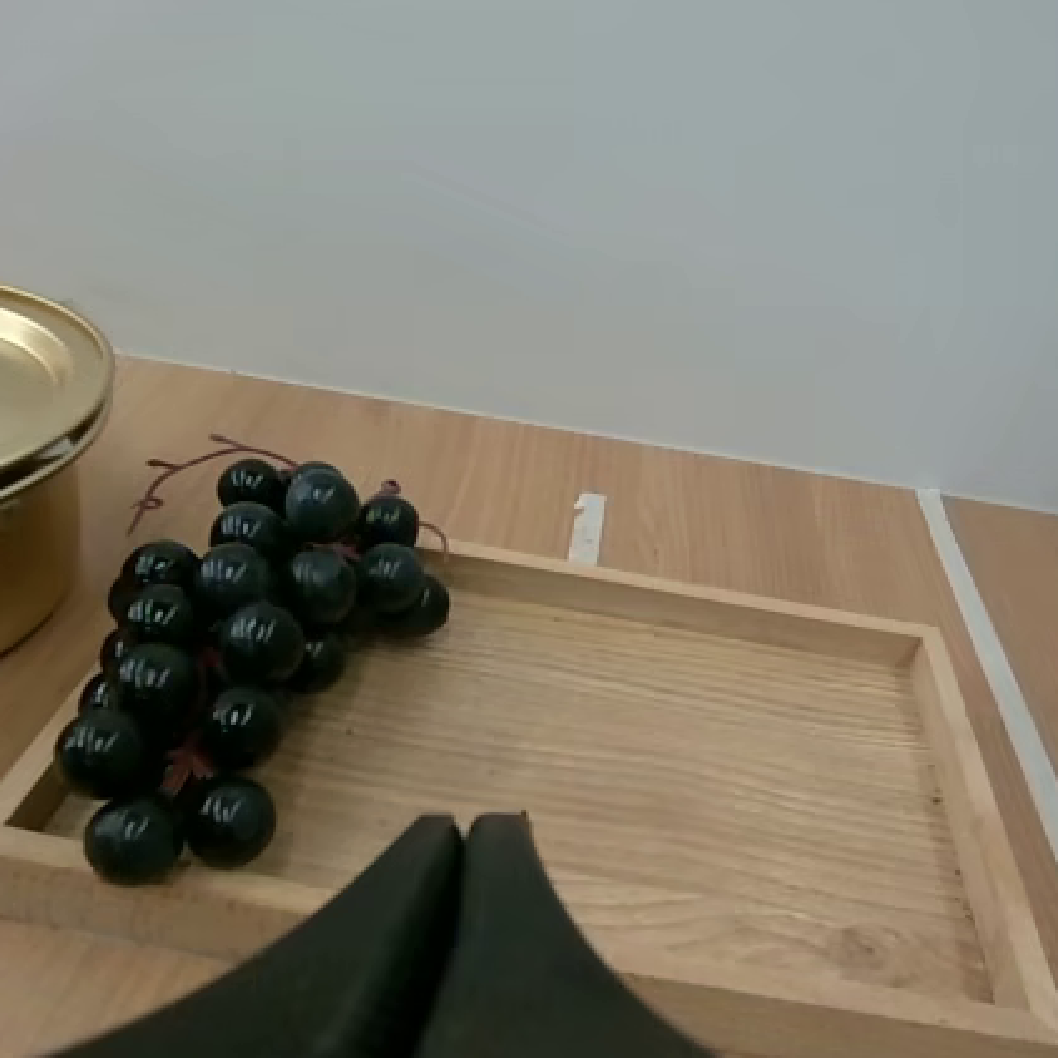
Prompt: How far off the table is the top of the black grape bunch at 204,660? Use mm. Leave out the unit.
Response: 68

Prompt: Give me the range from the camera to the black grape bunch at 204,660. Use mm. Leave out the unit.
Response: 243

